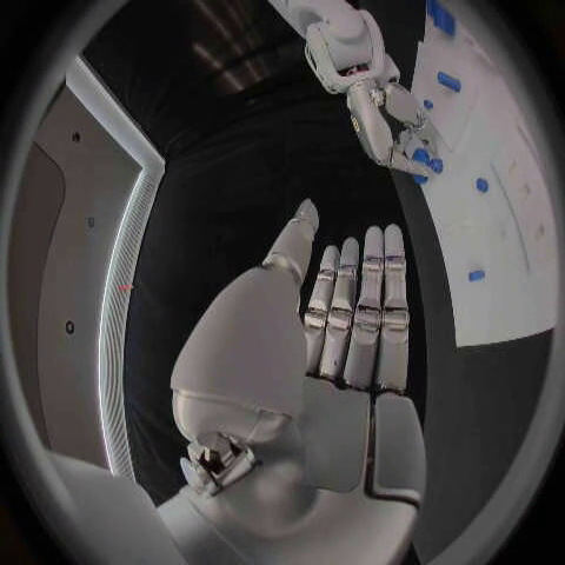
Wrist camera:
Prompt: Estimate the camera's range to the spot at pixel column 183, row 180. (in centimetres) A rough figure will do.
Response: 105 cm

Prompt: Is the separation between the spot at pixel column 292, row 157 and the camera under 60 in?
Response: Yep

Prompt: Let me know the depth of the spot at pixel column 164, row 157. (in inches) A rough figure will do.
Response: 44 in

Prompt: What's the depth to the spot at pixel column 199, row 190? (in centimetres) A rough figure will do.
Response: 97 cm

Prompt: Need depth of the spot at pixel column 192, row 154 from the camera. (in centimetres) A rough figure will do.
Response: 110 cm

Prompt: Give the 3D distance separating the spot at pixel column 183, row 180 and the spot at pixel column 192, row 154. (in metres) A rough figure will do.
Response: 0.24 m

